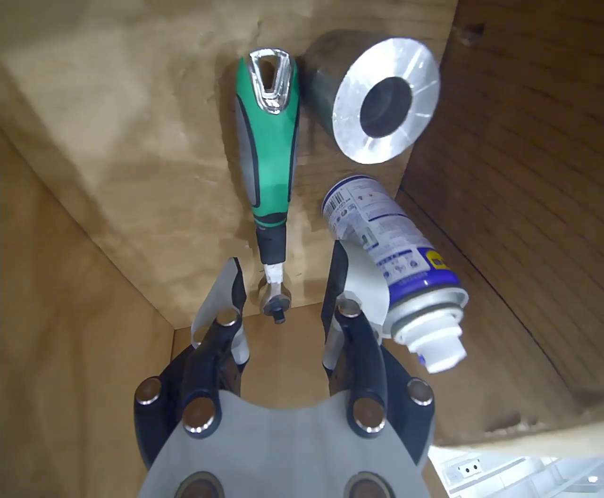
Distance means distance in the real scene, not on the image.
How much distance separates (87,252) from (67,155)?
2.61 inches

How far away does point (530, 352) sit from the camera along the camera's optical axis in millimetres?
91

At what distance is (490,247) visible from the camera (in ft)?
0.332

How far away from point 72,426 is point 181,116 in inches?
6.70

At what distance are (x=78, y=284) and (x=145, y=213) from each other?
2.28 inches

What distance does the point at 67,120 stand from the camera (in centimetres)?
9.8

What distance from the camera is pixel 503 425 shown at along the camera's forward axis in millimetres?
108

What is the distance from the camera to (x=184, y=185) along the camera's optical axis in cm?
13.5

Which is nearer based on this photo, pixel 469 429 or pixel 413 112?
pixel 413 112

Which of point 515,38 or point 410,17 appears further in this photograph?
point 410,17

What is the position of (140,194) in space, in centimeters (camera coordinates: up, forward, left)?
(3.6, 13.4, 9.3)

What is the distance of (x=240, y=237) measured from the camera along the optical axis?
174 mm

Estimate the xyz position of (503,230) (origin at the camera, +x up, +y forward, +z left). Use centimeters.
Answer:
(1.0, 9.4, -8.9)

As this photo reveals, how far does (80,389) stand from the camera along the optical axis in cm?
12.4

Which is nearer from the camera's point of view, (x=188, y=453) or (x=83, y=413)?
(x=188, y=453)

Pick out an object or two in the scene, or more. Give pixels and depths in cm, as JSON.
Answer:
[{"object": "spray can", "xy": [392, 254], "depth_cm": 10.8}, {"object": "green-handled screwdriver", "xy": [269, 155], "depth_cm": 10.5}]

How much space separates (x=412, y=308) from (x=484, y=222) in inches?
2.15

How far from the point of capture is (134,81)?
0.306 feet
